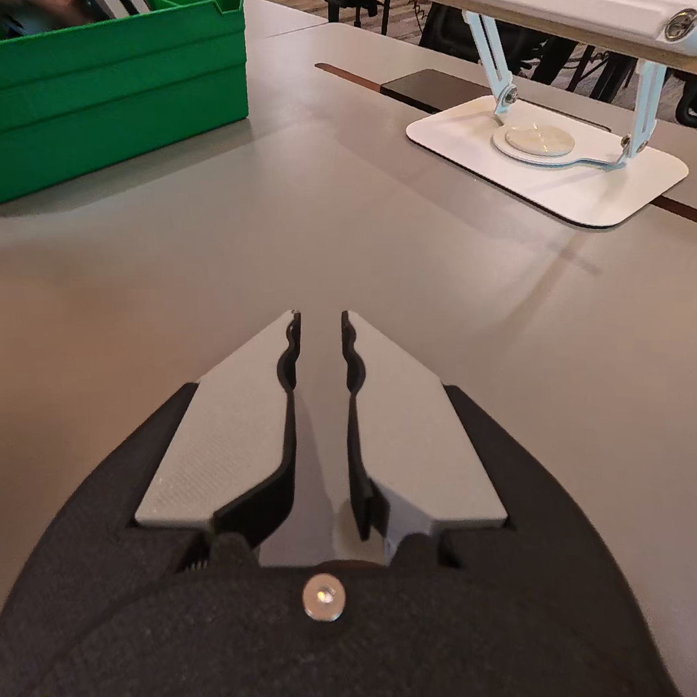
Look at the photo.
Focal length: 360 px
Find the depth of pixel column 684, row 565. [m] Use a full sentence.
Along the camera's viewing axis, pixel column 684, row 565 is 0.162 m out.
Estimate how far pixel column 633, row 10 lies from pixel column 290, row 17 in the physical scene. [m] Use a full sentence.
The estimated distance from pixel column 633, row 10 to pixel column 290, row 17 is 0.693 m.
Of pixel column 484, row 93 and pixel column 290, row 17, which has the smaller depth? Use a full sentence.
In the comparison between pixel column 484, row 93 and pixel column 290, row 17, the closer to the camera is pixel column 484, row 93.
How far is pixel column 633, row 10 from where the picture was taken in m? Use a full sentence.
The estimated depth of pixel column 633, row 10 from the camera is 0.200 m.
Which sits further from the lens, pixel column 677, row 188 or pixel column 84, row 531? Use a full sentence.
Given pixel column 84, row 531 and pixel column 677, row 188, the farther one from the lens is pixel column 677, row 188.
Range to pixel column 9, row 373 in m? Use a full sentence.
From the lens, pixel column 9, row 373 is about 0.195 m away.
